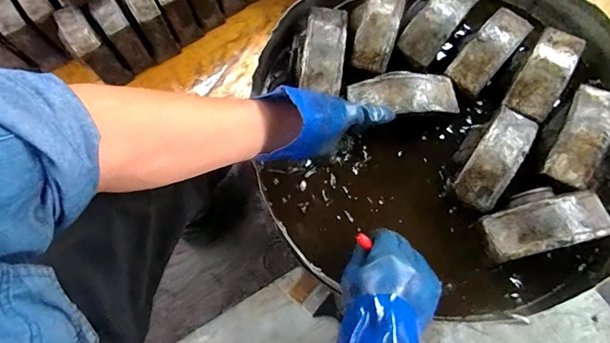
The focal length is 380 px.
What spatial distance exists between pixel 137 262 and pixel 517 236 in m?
0.46

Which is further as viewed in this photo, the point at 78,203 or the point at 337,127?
the point at 337,127

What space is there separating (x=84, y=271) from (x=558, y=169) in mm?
593

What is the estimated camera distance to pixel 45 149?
0.862 feet

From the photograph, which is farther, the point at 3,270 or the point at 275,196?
the point at 275,196

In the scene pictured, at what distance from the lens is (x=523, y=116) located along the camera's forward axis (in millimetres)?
558

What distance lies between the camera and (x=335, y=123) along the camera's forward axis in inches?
18.66

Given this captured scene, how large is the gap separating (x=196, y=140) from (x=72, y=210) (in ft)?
0.40

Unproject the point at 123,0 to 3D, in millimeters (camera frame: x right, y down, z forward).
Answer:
(-442, -417, 939)

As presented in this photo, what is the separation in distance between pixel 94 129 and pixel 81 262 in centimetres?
16.7

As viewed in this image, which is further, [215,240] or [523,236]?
[215,240]

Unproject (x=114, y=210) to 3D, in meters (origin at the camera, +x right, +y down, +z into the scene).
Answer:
(-0.196, 0.040, 0.396)

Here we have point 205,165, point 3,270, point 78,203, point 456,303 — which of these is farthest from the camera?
point 456,303

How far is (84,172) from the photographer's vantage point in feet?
0.95

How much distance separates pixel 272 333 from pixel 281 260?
152mm

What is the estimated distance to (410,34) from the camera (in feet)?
1.94

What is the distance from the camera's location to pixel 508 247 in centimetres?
48.5

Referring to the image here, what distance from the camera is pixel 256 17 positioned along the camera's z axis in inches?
43.05

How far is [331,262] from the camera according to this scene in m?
0.54

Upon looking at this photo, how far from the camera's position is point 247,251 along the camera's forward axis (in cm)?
87.2

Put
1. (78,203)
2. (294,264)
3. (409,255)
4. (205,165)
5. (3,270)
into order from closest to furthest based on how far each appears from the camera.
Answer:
1. (3,270)
2. (78,203)
3. (205,165)
4. (409,255)
5. (294,264)

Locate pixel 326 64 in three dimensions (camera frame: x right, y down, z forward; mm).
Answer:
(32, -158, 568)

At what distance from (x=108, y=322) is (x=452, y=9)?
629 millimetres
